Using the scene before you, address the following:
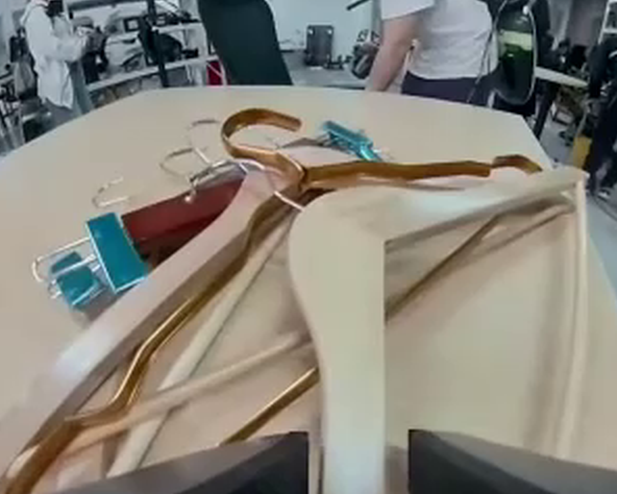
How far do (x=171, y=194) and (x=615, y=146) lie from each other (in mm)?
2626

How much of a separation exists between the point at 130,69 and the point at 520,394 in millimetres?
3951

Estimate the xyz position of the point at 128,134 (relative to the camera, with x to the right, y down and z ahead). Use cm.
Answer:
(-30.9, -19.3, 50.2)

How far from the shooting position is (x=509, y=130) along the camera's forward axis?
0.443 m

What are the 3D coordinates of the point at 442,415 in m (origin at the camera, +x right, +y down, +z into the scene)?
(0.059, 0.076, 0.120)

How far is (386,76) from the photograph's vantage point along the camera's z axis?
894 mm

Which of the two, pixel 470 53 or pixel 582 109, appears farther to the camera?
pixel 582 109

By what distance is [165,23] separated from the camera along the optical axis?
3.185 m

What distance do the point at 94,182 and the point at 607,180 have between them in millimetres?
2816

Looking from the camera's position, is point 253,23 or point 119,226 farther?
point 253,23

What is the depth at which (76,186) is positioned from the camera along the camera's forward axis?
1.155 feet

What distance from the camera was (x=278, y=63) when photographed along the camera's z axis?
1121 mm

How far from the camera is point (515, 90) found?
99.0 cm

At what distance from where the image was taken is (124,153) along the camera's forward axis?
42.3 cm

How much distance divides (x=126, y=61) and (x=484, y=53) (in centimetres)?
343.5

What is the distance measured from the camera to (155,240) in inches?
7.76

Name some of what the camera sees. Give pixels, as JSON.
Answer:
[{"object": "pale wooden hanger", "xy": [338, 267]}]

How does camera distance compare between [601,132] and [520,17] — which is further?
[601,132]
